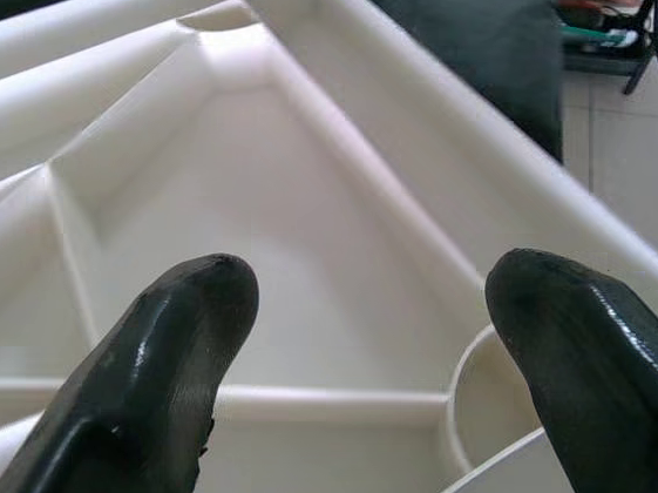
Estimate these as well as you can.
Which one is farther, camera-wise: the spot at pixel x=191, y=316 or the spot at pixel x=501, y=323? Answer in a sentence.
Between the spot at pixel x=191, y=316 and the spot at pixel x=501, y=323, the greater distance from the camera belongs to the spot at pixel x=501, y=323.
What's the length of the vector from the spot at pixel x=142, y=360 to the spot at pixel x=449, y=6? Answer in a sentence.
The straight-line distance between the spot at pixel x=142, y=360 and the spot at pixel x=449, y=6 is 38 cm.
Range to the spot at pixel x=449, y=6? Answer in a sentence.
The range from the camera to the spot at pixel x=449, y=6 is 36 cm.
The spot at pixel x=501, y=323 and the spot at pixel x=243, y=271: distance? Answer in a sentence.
In the real scene, the spot at pixel x=501, y=323 and the spot at pixel x=243, y=271 are separated by 5 cm, point to point.
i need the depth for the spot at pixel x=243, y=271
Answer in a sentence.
The depth at the spot at pixel x=243, y=271 is 10 cm.
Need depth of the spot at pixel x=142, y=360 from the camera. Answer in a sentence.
The distance from the camera to the spot at pixel x=142, y=360 is 6 cm.
